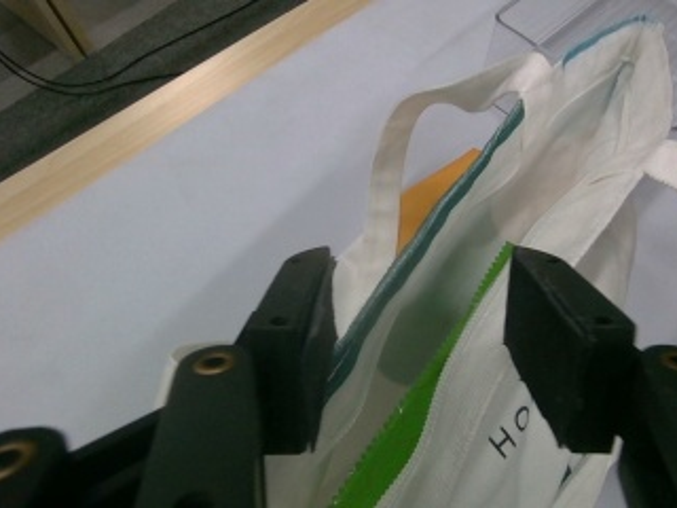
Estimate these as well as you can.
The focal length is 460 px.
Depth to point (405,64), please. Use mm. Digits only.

422

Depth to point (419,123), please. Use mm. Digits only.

389

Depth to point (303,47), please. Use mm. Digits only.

436

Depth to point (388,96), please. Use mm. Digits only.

405

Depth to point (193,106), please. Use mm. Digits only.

431

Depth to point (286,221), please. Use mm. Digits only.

353

